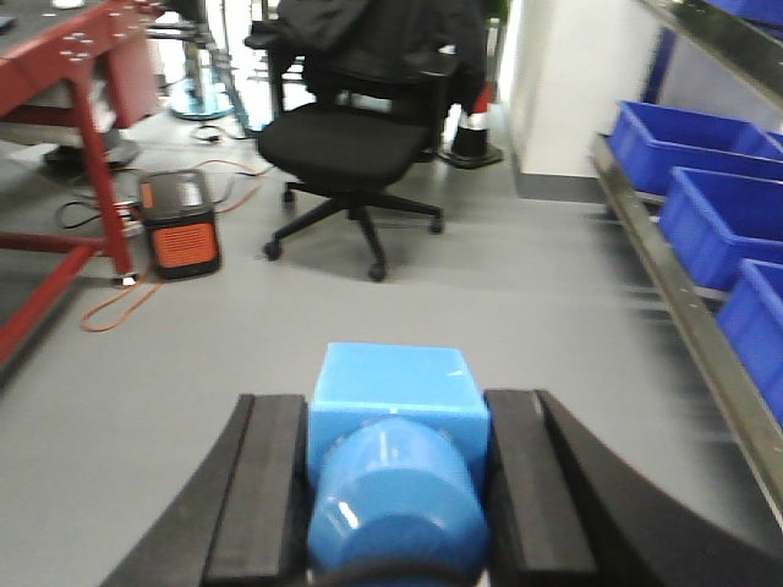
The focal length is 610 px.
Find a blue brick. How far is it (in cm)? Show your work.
Pixel: (394, 396)
Edge pixels: (309, 414), (488, 418)
Span in pixels = sqrt((488 - 309)**2 + (418 - 414)**2) = 179 px
Actual span ~ 3.0 cm
Distance from the camera = focal length * actual span / span in pixels = 610 * 3.0 / 179 = 10.2 cm
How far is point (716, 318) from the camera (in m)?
1.333
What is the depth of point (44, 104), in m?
1.613
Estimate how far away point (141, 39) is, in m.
1.865
